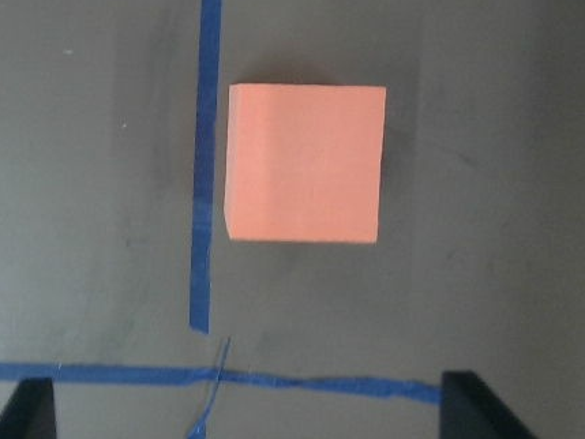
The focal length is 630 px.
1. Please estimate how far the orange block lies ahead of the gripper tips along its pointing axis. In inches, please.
3.5
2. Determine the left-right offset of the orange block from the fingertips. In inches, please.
right 1.2
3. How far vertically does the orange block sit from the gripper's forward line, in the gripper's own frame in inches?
up 2.3
